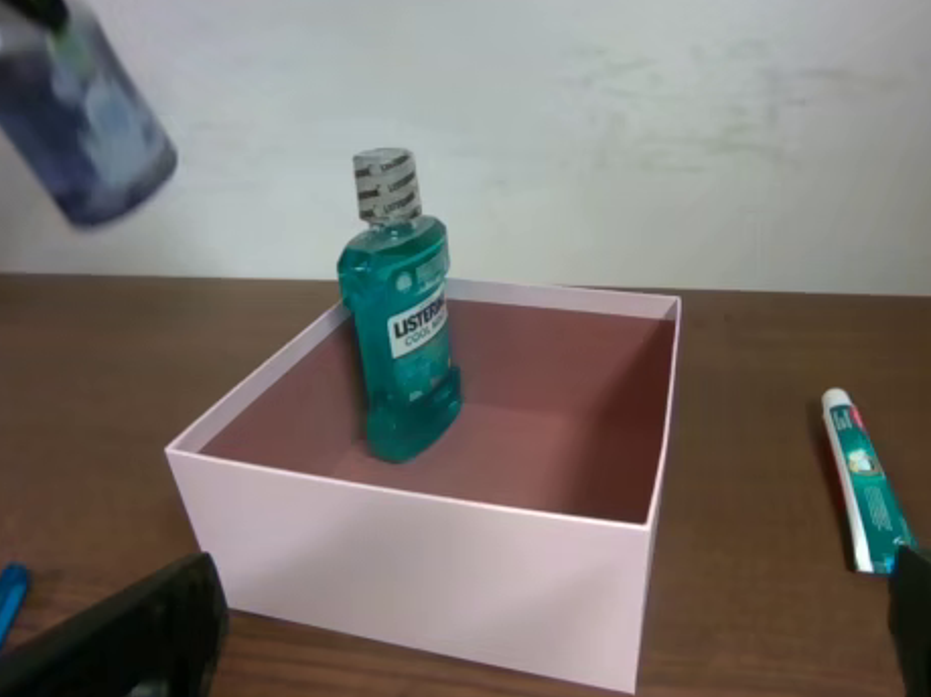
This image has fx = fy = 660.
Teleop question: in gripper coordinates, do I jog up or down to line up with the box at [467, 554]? down
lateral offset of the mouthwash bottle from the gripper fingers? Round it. left 8 centimeters
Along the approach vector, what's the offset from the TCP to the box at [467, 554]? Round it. 12 centimeters
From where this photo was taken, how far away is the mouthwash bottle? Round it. 34 centimeters
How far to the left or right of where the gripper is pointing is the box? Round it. left 3 centimeters
